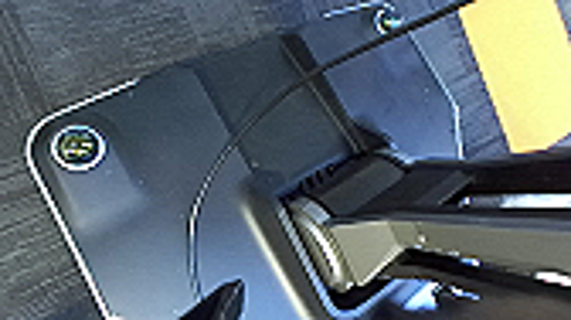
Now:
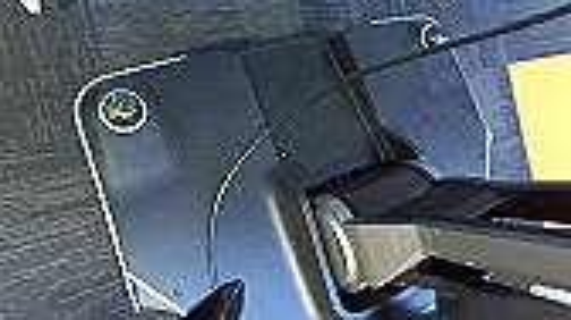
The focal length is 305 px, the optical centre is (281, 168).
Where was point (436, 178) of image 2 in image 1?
[408, 164]
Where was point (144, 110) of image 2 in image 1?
[101, 144]
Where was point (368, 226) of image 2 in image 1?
[345, 226]
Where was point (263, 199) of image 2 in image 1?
[239, 213]
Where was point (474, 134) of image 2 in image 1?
[441, 111]
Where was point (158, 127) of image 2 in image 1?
[118, 158]
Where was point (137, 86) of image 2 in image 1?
[90, 119]
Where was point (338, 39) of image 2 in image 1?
[293, 36]
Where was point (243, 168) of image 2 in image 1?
[213, 184]
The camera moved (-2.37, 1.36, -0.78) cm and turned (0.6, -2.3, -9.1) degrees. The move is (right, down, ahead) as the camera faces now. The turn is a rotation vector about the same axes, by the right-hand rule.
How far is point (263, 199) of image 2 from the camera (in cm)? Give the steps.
Match in image 1: (239, 213)
Lens distortion: small
Corrected for the turn = (239, 213) rotated by (-0.6, 2.3, 9.1) degrees = (245, 210)
Disparity in x = 245 - 263 = -18 px
Pixels from centre = 245 - 281 = -36 px
Depth = (focal length * move right - pixels from centre * move ahead) / disparity = (305 * (-2.37) - (-36) * (-0.78)) / (-18) = (-722.85 - 28.08) / (-18) = -750.93 / (-18) = 41.7 cm
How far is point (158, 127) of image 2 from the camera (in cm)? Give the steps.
Match in image 1: (118, 158)
Lens distortion: small
Corrected for the turn = (118, 158) rotated by (-0.6, 2.3, 9.1) degrees = (137, 137)
Disparity in x = 137 - 158 = -21 px
Pixels from centre = 137 - 281 = -144 px
Depth = (focal length * move right - pixels from centre * move ahead) / disparity = (305 * (-2.37) - (-144) * (-0.78)) / (-21) = (-722.85 - 112.32) / (-21) = -835.17 / (-21) = 39.8 cm
